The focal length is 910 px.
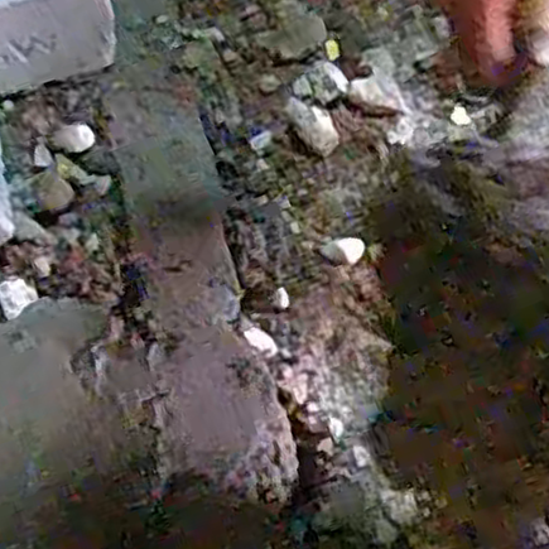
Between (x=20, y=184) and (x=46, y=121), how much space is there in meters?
0.065

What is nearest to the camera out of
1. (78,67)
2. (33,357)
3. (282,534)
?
(282,534)

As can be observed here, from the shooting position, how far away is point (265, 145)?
2.616 ft

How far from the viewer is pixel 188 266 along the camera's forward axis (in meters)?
0.731

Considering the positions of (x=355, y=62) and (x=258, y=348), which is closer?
(x=258, y=348)

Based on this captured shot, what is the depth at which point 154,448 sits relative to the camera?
2.177 feet

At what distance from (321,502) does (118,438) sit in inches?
6.11

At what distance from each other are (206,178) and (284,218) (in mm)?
78

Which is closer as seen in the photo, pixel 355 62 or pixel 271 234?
pixel 271 234

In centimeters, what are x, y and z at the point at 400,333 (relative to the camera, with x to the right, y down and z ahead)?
(9.8, 4.6, 70.2)

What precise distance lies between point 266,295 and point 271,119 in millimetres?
176

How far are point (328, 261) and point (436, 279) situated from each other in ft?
0.290

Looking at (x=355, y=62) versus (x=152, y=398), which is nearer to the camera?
(x=152, y=398)

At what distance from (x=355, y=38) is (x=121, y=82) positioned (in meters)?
0.226

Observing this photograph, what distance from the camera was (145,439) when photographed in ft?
2.185

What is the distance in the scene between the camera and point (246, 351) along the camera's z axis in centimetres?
69.9

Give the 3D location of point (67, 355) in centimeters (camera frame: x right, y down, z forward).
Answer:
(-15.6, 6.1, 69.0)

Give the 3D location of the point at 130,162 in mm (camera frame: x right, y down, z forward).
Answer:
(-124, -97, 782)

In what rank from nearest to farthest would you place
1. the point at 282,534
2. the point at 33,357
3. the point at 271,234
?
the point at 282,534 < the point at 33,357 < the point at 271,234

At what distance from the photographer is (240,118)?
809mm

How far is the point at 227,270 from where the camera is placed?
2.405 ft

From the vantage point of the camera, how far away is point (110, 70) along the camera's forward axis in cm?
83.4

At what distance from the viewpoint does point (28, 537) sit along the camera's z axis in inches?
24.51
